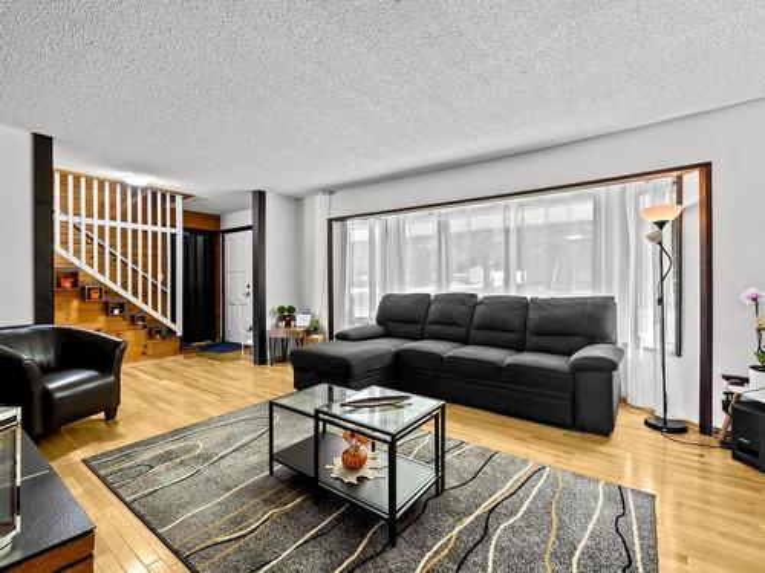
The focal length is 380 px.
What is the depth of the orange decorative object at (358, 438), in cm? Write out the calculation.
Edge pixels: (342, 435), (369, 444)
Actual size ≈ 15.0 cm
Size in pixels = √((369 − 342)² + (444 − 435)²) = 28 px
Depth = focal length × actual size / size in pixels = 380 × 15.0 / 28 = 203.6 cm
